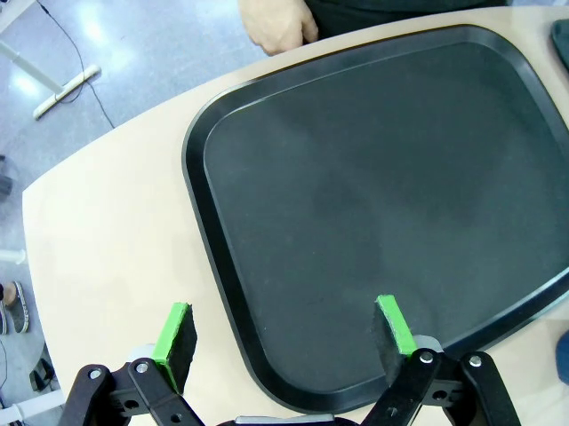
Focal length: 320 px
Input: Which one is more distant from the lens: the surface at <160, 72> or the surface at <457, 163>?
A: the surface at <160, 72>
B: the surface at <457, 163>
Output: A
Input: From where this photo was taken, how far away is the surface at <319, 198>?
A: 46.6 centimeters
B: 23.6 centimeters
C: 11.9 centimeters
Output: B
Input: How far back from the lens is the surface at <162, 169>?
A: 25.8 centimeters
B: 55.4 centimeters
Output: A
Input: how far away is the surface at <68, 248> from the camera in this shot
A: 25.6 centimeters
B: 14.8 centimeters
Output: A
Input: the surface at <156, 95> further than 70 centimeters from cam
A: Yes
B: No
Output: A
